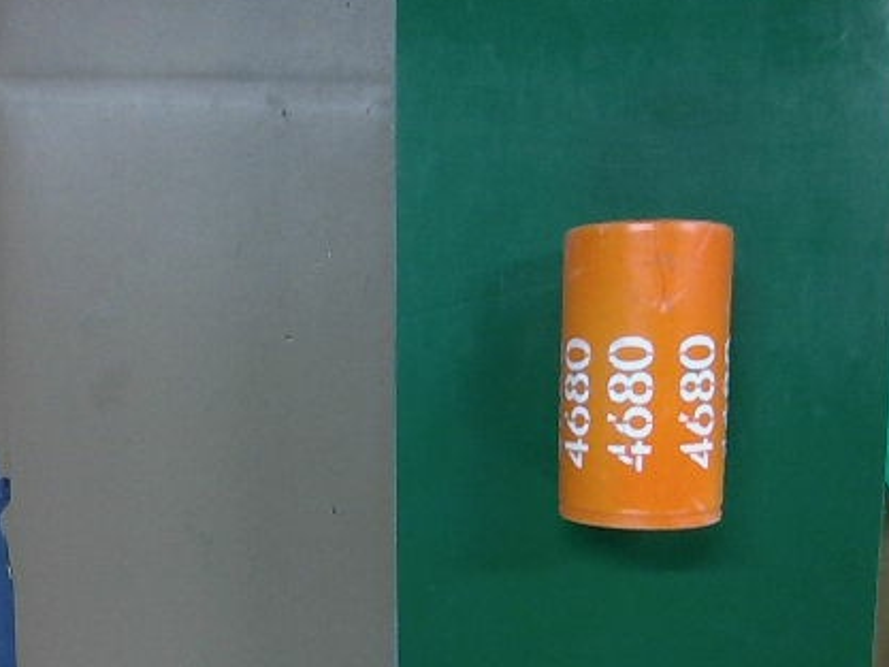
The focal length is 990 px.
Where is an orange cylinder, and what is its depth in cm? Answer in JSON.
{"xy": [644, 282], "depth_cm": 26.9}
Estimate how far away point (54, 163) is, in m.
0.363
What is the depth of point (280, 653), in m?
0.384
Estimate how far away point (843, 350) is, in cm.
29.4
